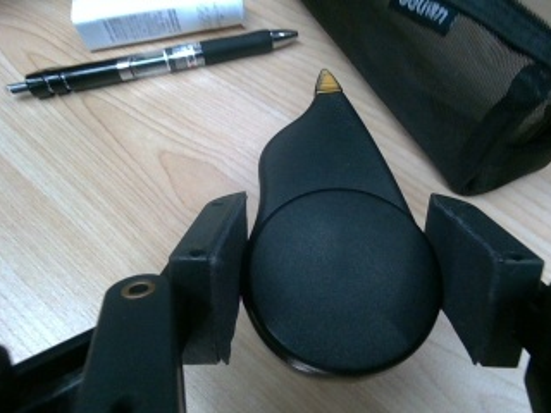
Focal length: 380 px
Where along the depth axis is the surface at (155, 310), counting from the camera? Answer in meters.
Approximately 0.062 m.
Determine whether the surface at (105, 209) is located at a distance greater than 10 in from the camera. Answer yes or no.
No.
